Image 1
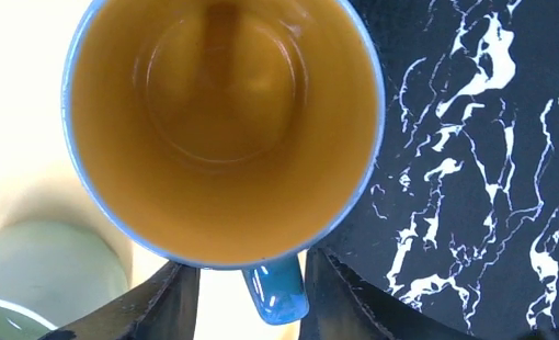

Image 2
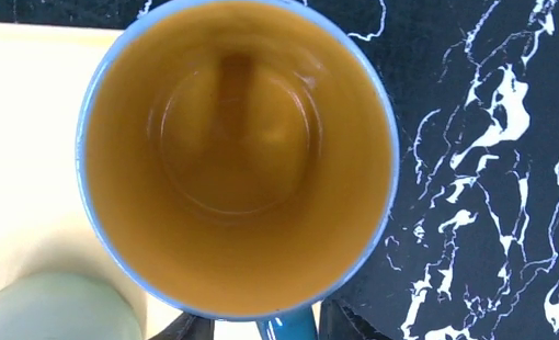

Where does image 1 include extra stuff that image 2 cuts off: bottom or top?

bottom

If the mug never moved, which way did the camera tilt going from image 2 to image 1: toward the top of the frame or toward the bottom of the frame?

toward the bottom of the frame

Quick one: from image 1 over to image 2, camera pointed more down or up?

up

